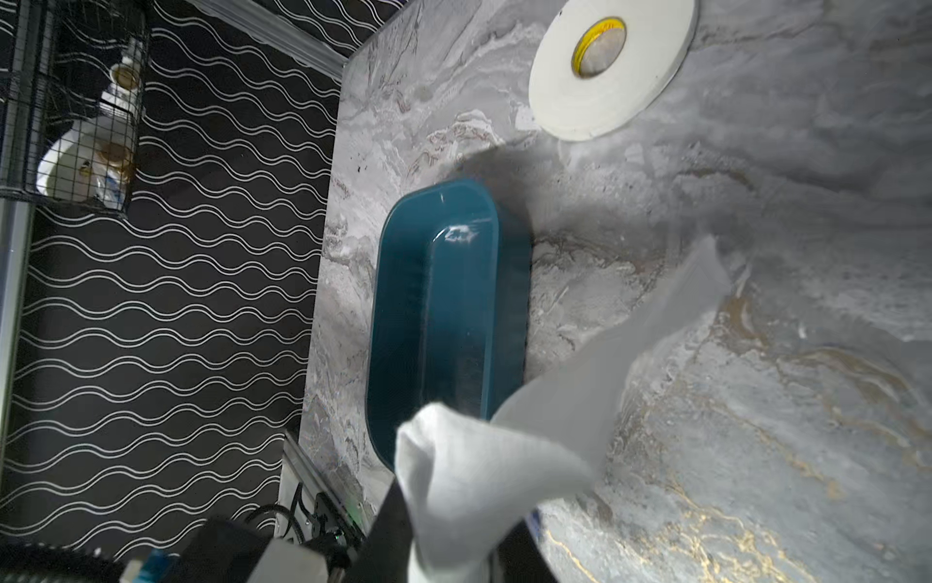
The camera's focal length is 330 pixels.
need to line up on the white tape roll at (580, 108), how much each way
A: left by 0.099 m / down by 0.090 m
B: right by 0.099 m / up by 0.090 m
C: right by 0.099 m / down by 0.090 m
D: left by 0.099 m / up by 0.090 m
B
How far in front of the end effector tip, along its axis, is the white tape roll?
A: 0.225 m
B: 0.364 m
C: 0.139 m
A
